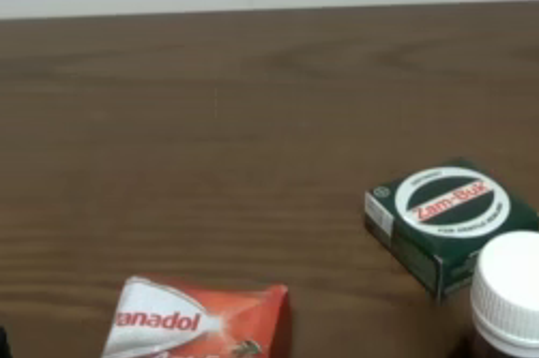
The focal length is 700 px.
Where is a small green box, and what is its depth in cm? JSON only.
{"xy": [443, 209], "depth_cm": 34.3}
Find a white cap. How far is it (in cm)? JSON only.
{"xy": [529, 290], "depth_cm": 18.1}
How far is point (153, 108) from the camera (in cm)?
49.2
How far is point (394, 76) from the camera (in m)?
0.513
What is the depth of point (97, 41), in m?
0.588
